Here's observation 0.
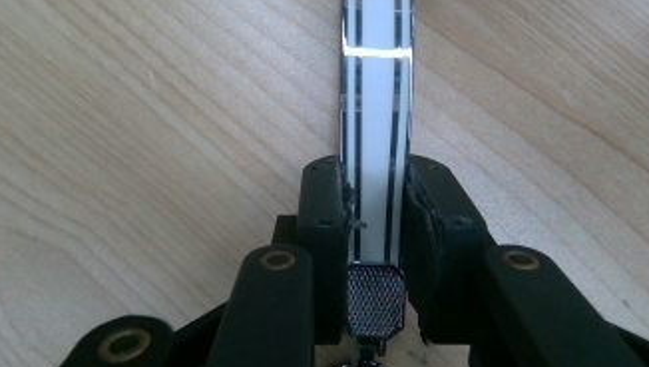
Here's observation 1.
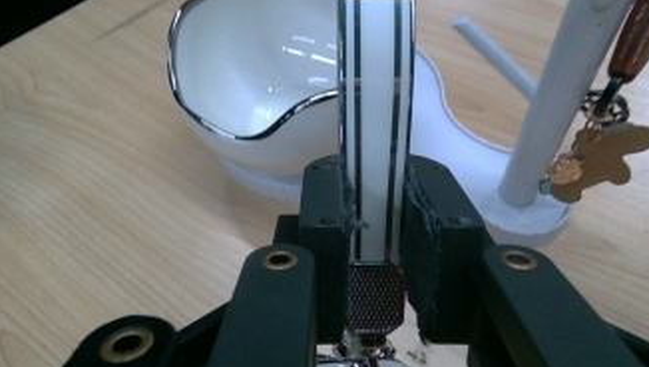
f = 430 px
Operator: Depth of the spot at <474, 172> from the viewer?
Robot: 24.9 centimetres
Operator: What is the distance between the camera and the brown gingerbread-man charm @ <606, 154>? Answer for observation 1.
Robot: 19.6 centimetres
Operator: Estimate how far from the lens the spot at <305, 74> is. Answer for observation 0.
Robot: 11.6 centimetres
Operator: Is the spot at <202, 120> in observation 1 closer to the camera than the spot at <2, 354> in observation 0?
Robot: no
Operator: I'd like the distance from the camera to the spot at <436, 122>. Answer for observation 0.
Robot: 11.4 centimetres
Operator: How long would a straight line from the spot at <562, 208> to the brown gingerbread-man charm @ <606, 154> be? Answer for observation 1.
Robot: 4.3 centimetres
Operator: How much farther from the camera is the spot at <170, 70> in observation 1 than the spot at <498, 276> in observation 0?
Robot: 17.1 centimetres
